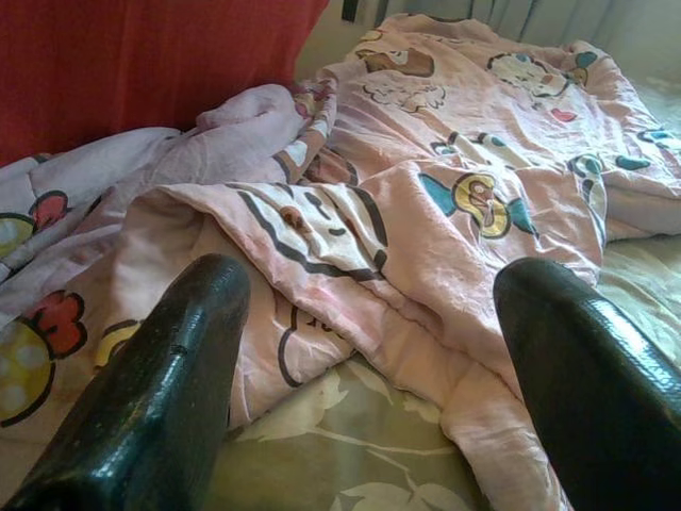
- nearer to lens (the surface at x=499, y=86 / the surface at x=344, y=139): surface at x=344, y=139
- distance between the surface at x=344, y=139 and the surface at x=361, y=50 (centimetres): 46.9
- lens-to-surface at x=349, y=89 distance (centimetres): 73.1
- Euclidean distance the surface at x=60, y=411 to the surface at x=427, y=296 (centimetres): 25.2
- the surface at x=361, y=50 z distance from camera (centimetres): 93.3
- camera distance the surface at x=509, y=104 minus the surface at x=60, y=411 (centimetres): 55.9
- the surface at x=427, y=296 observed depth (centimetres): 32.9
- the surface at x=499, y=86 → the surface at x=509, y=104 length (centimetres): 10.7
